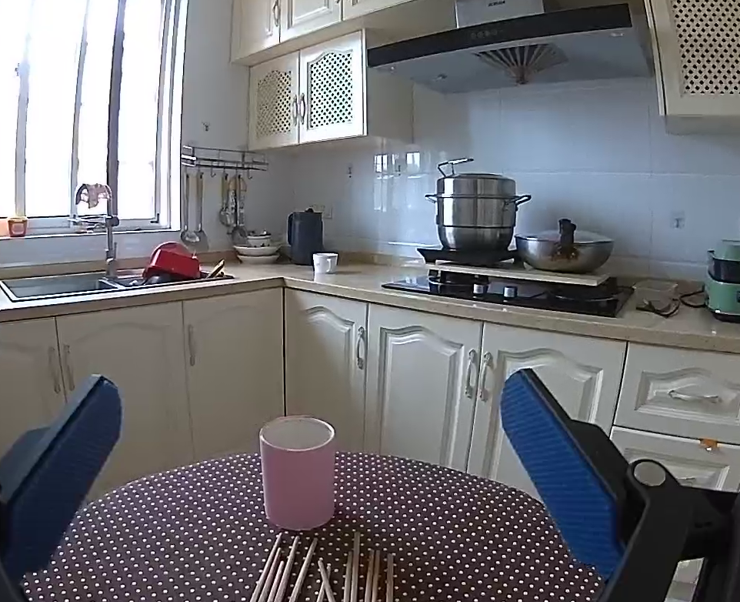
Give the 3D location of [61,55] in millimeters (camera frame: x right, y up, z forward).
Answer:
(-1241, 981, 1438)

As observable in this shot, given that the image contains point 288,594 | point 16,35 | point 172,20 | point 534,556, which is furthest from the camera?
point 172,20

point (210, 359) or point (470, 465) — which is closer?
point (470, 465)

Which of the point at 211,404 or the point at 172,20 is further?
the point at 172,20

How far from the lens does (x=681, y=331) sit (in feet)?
3.07

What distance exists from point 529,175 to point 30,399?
5.828ft

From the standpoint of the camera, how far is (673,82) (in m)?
1.02

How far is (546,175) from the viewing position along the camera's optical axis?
159.0cm

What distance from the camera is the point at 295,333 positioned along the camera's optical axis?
165.6 cm

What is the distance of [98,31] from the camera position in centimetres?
155.1

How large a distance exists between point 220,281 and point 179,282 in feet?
0.49

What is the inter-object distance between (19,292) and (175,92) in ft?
3.89

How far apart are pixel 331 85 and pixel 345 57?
13.0 cm

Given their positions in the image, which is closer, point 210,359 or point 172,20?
point 210,359

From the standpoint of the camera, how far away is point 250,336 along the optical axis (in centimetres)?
159.1

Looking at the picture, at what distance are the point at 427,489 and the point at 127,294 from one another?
1.05 metres

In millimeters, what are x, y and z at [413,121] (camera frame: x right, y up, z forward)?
(197, 754, 1908)

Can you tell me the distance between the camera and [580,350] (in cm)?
107.7

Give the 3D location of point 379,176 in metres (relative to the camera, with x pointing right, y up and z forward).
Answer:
(0.048, 0.547, 2.051)

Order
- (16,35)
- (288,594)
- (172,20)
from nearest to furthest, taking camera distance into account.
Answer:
(288,594) < (16,35) < (172,20)

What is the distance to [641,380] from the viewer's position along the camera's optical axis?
987 mm

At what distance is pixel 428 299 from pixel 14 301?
1.17 meters

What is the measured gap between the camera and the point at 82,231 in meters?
1.56
